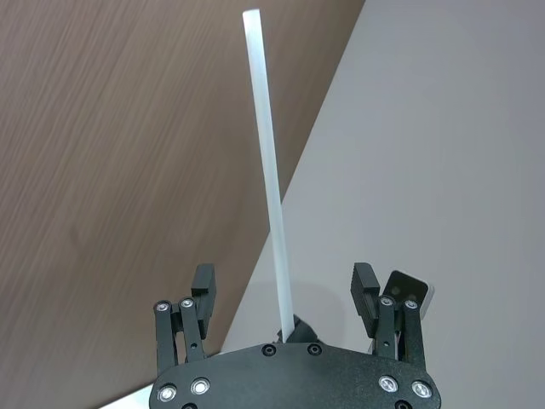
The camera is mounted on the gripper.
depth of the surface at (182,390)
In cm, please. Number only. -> 12.1
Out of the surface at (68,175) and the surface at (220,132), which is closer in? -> surface at (68,175)
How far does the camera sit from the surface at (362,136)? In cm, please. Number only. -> 79.5
